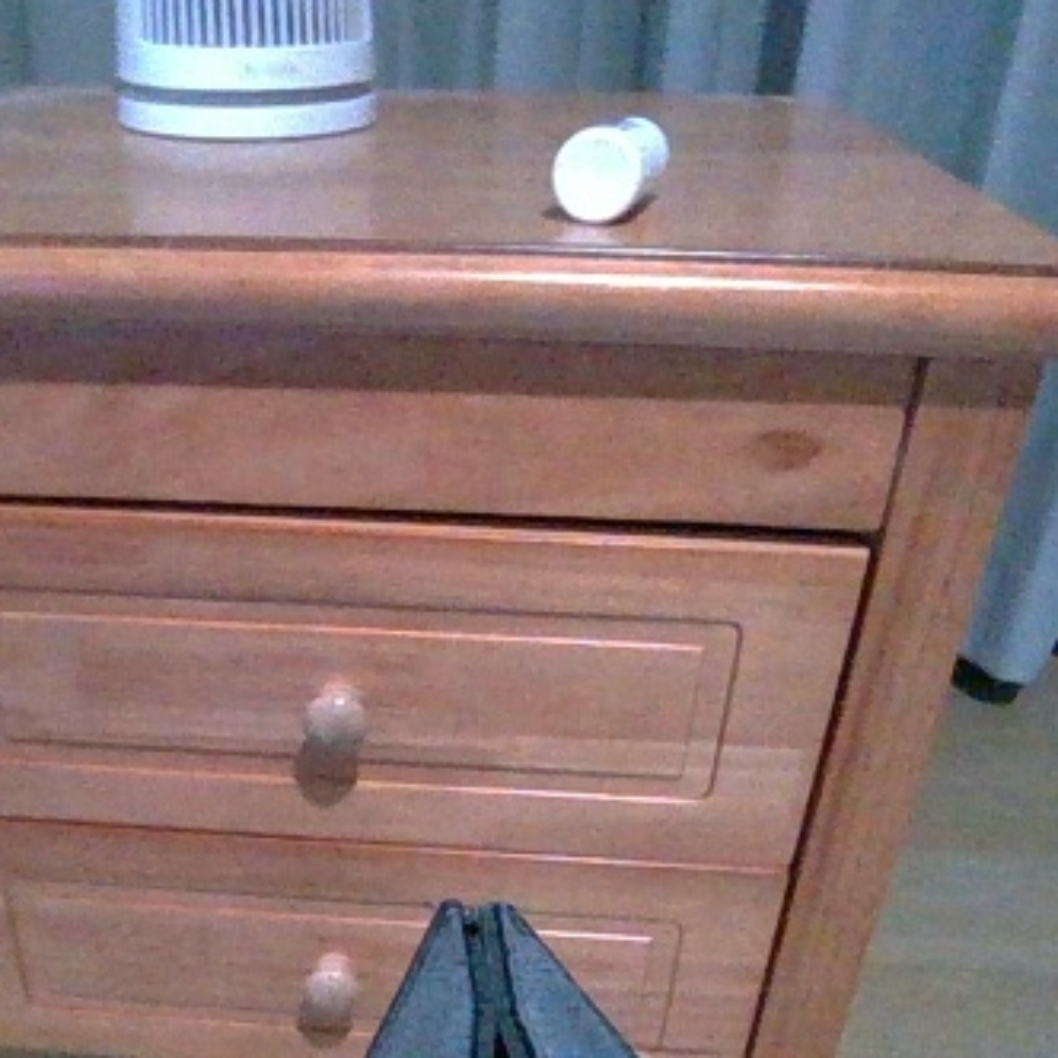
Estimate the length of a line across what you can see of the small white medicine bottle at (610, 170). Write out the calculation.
Real size ≈ 3.0 cm
Endpoints: (590, 129), (630, 209)
Size in pixels = √((630 − 590)² + (209 − 129)²) = 89 px
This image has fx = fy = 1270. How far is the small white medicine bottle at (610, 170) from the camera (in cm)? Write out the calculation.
Depth = focal length × real size / size in pixels = 1270 × 3.0 / 89 = 42.8 cm
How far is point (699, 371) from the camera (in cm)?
42.2
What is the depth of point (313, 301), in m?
0.409
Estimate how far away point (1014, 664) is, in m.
1.094
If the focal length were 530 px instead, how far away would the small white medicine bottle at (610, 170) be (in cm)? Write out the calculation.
Depth = focal length × real size / size in pixels = 530 × 3.0 / 89 = 17.9 cm
